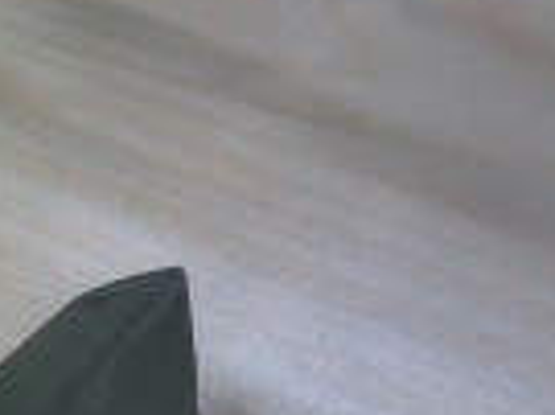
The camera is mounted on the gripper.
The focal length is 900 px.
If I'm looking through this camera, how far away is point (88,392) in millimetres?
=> 71
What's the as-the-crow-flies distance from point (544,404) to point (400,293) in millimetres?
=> 23
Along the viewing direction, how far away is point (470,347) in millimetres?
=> 106
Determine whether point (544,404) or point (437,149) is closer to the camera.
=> point (544,404)
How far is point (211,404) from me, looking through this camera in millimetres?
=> 108
